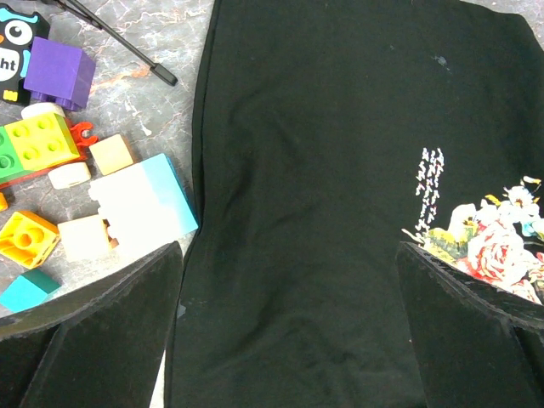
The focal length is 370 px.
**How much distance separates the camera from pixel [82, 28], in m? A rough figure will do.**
0.30 metres

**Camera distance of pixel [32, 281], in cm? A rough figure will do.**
28 centimetres

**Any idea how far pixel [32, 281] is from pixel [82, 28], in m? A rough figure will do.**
0.20 metres

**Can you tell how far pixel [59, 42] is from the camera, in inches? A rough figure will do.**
12 inches

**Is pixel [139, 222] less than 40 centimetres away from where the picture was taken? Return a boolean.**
true

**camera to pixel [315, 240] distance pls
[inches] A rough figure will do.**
13 inches

